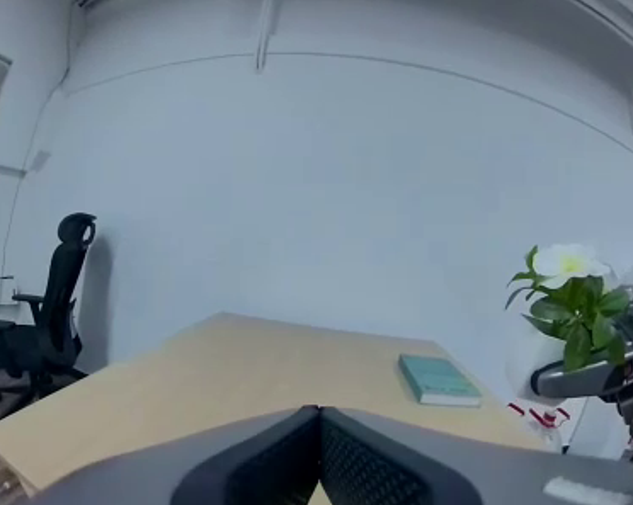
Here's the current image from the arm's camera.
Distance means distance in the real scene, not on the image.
Q: distance between point (320, 279) and point (337, 96)? Reply in plain English.
About 86.8 centimeters, straight-line.
Q: distance between point (427, 179) and point (485, 215)? Reply in plain English.
About 31.9 centimeters, straight-line.
Q: distance between point (392, 96) and point (378, 116)? Reply in plain English.
About 13.4 centimeters, straight-line.
Point (427, 179) — depth? Reply in plain English.
Close to 110.8 centimeters.
